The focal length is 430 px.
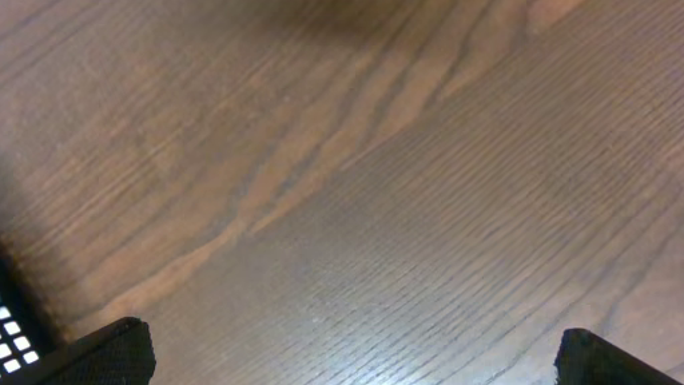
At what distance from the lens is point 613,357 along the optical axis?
0.077 m

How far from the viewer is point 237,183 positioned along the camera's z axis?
294 millimetres

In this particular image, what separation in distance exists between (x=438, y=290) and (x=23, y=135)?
1.023 feet

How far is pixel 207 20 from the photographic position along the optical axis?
0.972 feet

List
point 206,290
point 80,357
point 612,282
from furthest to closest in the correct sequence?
point 206,290
point 612,282
point 80,357

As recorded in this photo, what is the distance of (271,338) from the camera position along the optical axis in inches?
11.47

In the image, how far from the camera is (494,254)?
272 mm

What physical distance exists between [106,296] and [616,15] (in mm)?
384

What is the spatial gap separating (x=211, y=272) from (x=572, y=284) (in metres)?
0.235

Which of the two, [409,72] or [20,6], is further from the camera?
[20,6]

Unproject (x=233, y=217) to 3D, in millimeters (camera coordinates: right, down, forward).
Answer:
(-73, 17, 294)

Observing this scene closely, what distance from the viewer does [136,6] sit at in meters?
0.303

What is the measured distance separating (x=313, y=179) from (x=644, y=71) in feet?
0.708

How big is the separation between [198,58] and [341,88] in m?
0.101

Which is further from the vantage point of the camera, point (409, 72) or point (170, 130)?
point (170, 130)

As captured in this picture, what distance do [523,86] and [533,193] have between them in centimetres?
6.7

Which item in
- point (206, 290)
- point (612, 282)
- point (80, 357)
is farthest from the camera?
point (206, 290)

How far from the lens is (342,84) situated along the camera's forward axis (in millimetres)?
284

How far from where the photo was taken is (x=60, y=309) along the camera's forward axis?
1.022 ft

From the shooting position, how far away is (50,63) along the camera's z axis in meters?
0.312

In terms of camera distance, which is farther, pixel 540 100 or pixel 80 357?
pixel 540 100

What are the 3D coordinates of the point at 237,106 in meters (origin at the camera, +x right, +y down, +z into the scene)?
(-0.070, -0.058, 0.294)

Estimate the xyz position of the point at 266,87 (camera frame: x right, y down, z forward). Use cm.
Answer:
(-5.0, -7.0, 29.1)
